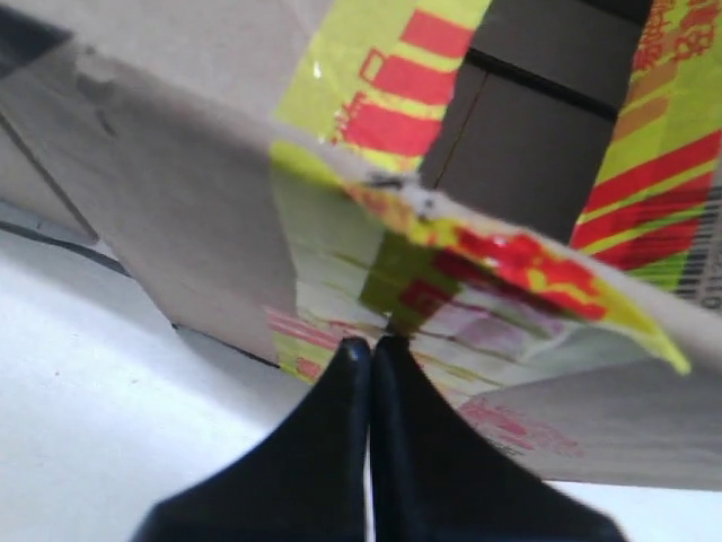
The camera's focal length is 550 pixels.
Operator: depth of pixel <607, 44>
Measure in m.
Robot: Close to 0.380 m.
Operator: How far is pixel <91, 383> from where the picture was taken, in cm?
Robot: The camera is 25.5 cm from pixel <91, 383>.
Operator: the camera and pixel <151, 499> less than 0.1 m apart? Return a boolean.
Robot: false
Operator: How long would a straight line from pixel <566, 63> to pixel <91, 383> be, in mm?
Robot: Roughly 335 mm.
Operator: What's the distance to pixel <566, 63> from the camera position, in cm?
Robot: Estimated at 36.8 cm.
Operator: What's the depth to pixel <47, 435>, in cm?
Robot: Somewhere near 24.4 cm.
